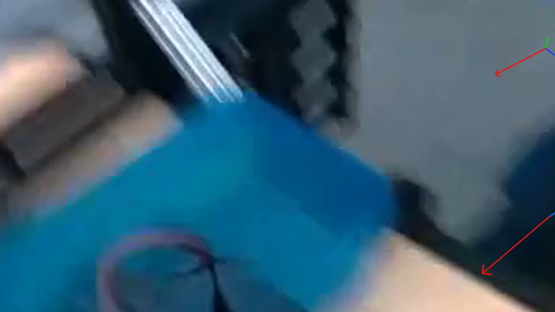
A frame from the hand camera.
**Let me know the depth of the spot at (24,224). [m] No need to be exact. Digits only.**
0.30

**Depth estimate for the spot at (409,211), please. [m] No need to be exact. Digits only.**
0.35

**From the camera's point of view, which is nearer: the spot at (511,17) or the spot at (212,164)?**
spot at (212,164)

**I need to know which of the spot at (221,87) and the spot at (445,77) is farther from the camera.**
spot at (445,77)

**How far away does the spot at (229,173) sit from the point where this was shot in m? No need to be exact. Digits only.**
0.37

